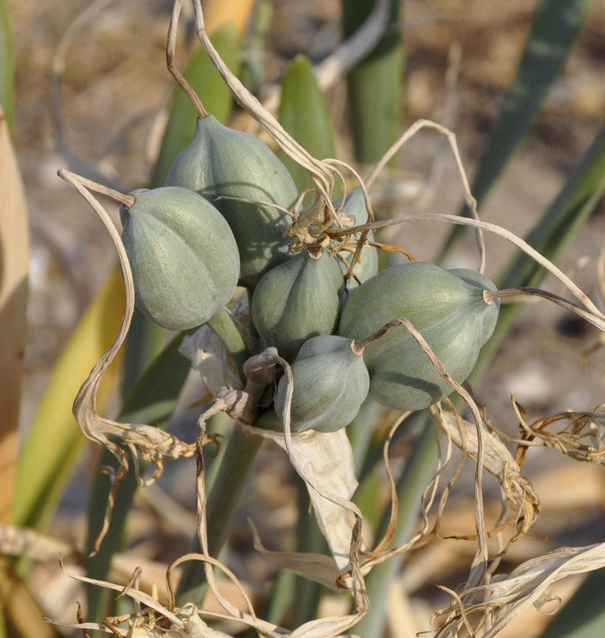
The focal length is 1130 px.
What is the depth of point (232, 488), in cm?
25.5
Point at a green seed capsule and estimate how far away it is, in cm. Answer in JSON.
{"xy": [240, 179], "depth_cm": 23.0}
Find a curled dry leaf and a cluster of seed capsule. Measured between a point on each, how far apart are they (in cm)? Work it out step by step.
Curled dry leaf: at (493, 464), depth ≈ 25.8 cm
Cluster of seed capsule: at (297, 286), depth ≈ 22.7 cm
Gap across the image ≈ 6.0 cm
Depth gap = 25.8 − 22.7 = 3.1 cm
Total distance = √(gap across the image² + depth gap²) = √(6.0² + 3.1²) = 6.8 cm
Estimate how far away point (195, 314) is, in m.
0.225
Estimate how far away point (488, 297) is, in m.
0.220
